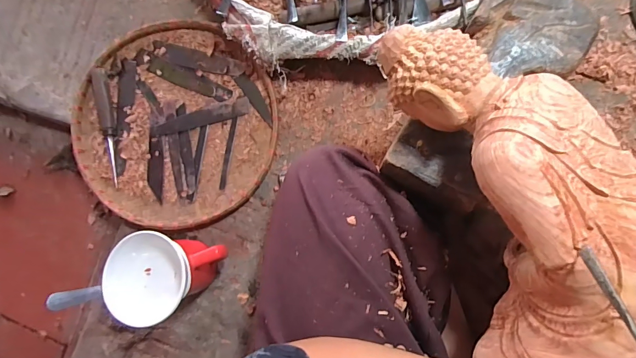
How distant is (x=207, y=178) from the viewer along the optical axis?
516 mm

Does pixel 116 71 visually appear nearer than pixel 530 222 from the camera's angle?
No

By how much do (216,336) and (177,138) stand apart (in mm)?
286

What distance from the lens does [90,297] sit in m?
0.392

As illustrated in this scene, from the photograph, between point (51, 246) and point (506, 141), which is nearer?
point (506, 141)

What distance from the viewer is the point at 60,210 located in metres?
0.594

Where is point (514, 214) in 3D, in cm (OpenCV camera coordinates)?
(12.4, 2.3, 22.6)

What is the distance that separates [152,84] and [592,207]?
53.9 cm

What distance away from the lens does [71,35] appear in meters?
0.544

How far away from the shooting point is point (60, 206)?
596 mm

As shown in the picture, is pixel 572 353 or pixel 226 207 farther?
pixel 226 207

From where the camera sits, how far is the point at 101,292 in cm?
39.7

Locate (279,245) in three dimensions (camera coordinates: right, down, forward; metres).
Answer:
(-0.041, 0.070, 0.381)

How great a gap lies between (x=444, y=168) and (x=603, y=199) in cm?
11.5

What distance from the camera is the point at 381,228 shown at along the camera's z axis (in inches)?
13.72

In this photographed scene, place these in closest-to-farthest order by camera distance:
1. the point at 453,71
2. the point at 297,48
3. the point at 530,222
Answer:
1. the point at 530,222
2. the point at 453,71
3. the point at 297,48

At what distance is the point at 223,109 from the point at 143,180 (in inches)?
6.22

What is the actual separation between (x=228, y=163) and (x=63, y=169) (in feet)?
1.014

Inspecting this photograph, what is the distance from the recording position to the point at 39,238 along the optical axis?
1.952 ft

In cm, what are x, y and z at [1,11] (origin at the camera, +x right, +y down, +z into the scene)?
(-49.4, -26.1, 56.0)

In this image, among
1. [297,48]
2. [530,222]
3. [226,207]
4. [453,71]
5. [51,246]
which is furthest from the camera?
[51,246]

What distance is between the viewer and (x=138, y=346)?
514mm

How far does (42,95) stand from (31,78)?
0.113ft
